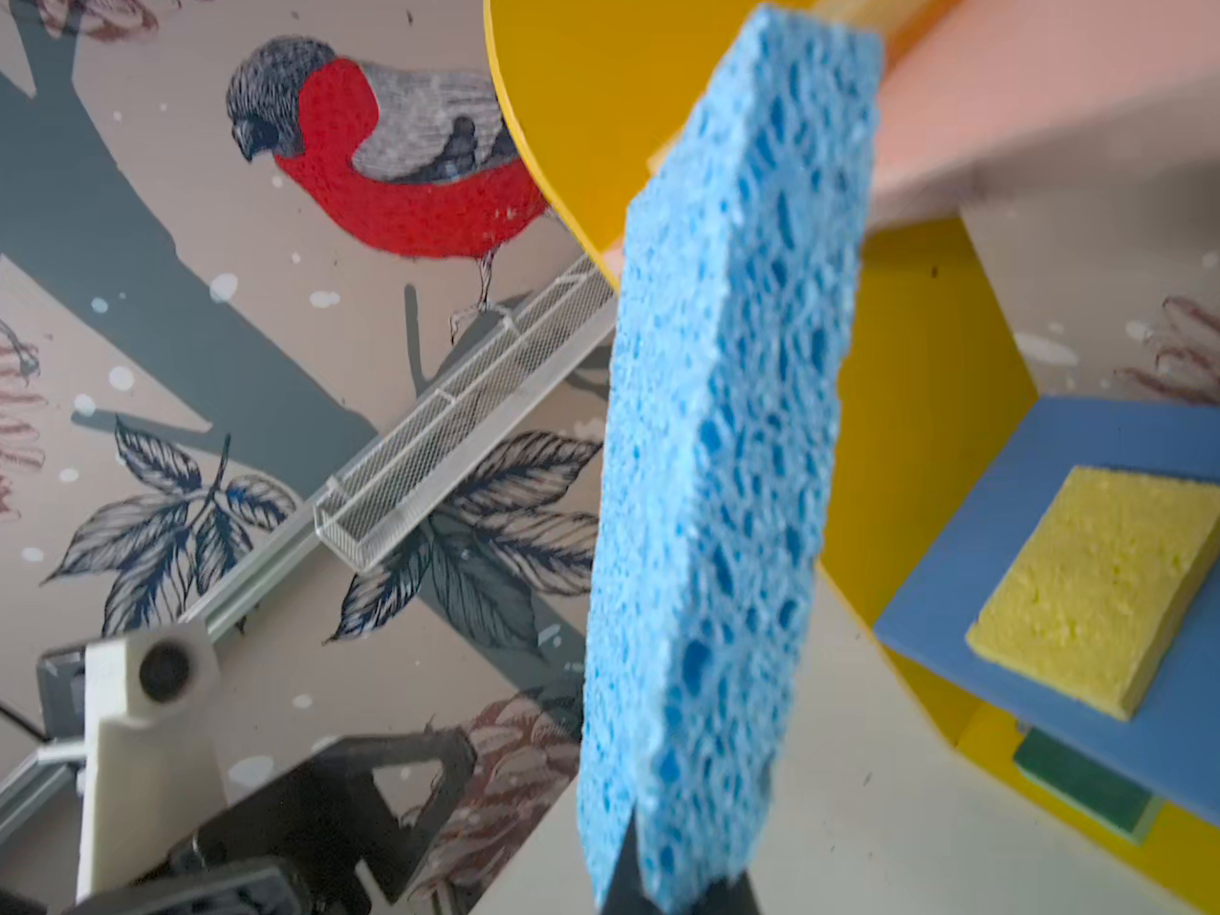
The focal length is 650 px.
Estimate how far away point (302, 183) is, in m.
0.574
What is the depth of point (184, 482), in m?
0.555
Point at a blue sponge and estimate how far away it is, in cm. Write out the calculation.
Location: (749, 217)
Edges: (659, 907), (773, 8)
Span in pixels = sqrt((773 - 659)^2 + (907 - 8)^2) = 906 px
Real span: about 8.8 cm
Distance = focal length * real span / span in pixels = 650 * 8.8 / 906 = 6.3 cm
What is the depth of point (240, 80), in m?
0.545
